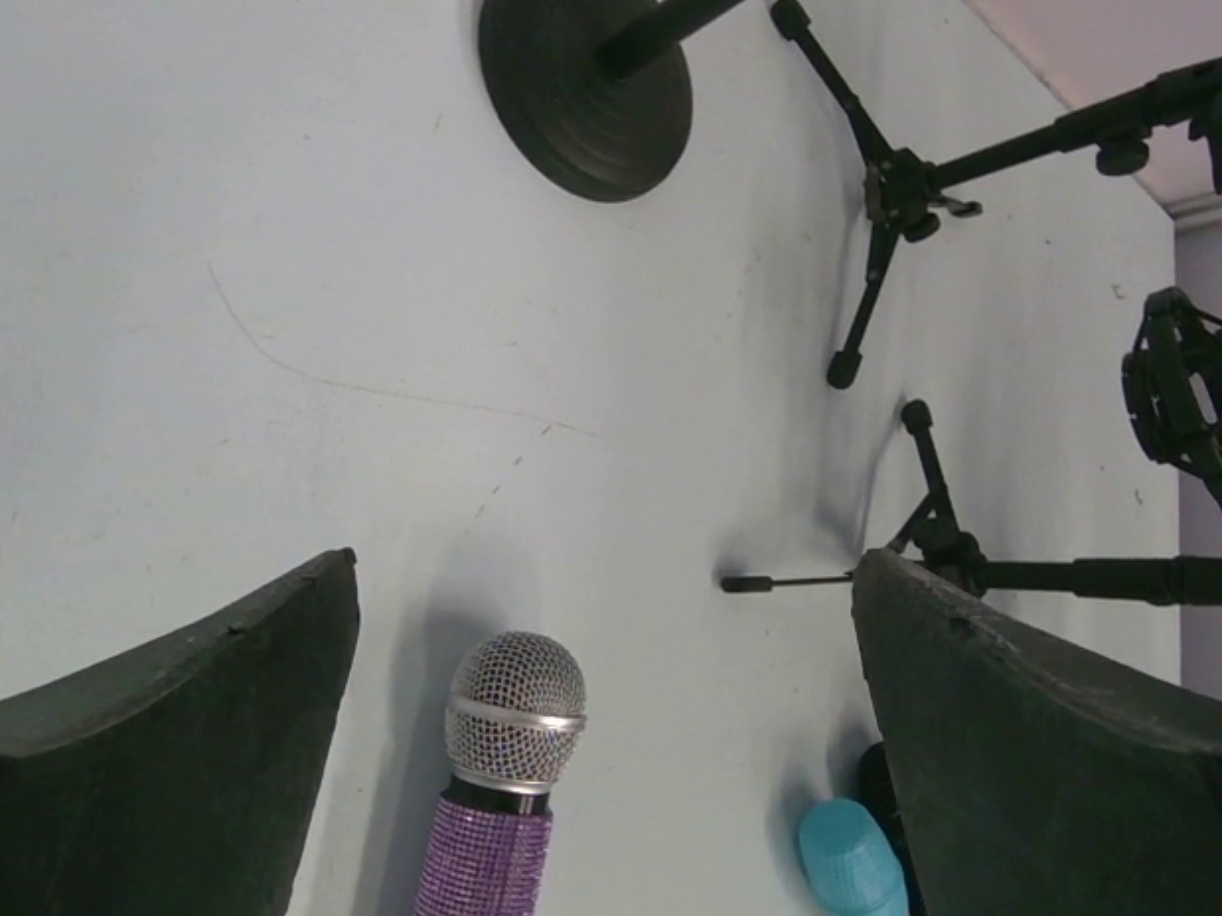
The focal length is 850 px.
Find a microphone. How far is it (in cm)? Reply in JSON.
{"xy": [516, 691], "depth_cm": 28.0}
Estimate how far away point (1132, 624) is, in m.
0.72
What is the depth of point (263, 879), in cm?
10.8
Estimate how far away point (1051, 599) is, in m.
0.62
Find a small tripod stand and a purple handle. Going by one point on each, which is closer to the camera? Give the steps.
Small tripod stand: pixel (1207, 95), depth ~ 36.6 cm
Purple handle: pixel (486, 849), depth ~ 27.4 cm
Comparison: 27.4 < 36.6
Answer: purple handle
